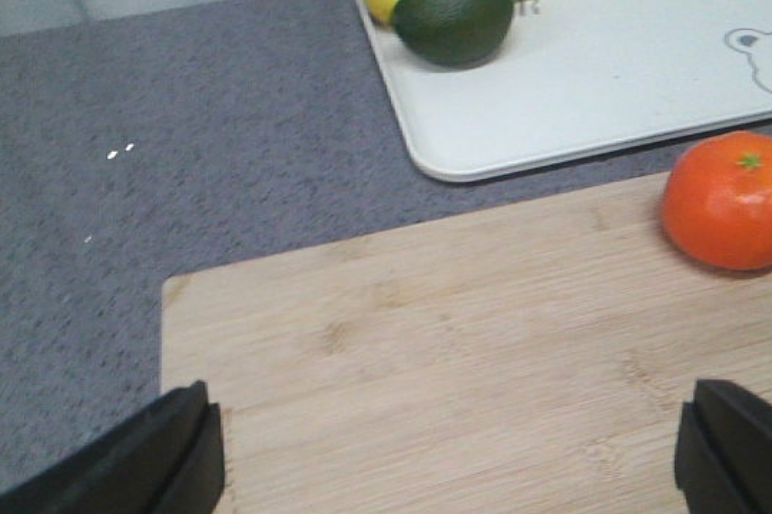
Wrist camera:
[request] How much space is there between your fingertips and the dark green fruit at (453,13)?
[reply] approx. 16.3 in
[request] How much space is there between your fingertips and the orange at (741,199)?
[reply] approx. 10.5 in
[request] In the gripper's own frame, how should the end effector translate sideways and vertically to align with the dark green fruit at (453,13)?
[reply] right by 0.3 in / up by 2.5 in
